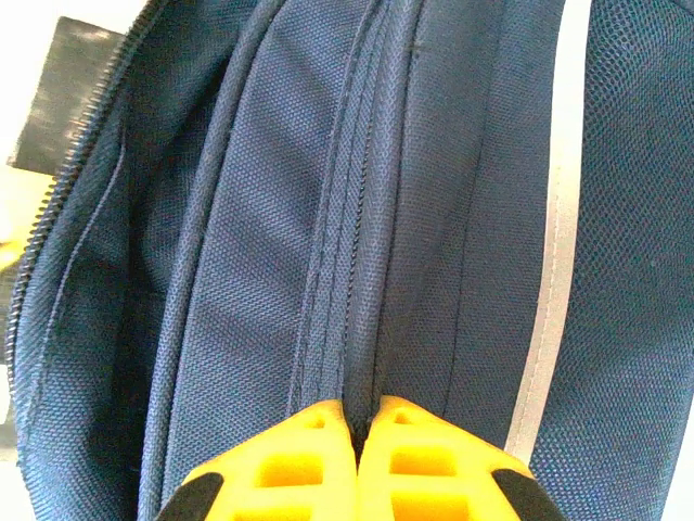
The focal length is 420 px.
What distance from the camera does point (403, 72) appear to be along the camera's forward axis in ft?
0.298

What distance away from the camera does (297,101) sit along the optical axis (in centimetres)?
11.7

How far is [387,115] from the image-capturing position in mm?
89

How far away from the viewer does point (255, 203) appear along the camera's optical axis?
4.42 inches

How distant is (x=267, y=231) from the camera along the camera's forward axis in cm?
11.2

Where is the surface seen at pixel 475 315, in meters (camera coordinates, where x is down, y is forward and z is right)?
(0.015, 0.114, 0.034)

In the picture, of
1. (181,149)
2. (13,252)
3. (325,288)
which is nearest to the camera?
(325,288)

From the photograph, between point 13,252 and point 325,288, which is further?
point 13,252

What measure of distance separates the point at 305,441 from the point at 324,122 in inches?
3.20

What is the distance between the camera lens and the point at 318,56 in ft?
0.385

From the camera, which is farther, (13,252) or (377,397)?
(13,252)

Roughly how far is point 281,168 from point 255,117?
0.015 m

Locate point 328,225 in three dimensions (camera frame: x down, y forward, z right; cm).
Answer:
(-0.8, 10.3, -0.5)

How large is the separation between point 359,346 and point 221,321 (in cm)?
4.1

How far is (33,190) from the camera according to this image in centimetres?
18.2

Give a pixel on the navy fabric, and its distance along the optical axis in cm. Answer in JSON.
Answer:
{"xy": [249, 217], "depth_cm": 11.2}

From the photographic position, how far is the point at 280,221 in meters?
0.113

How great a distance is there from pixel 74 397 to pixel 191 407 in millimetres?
31
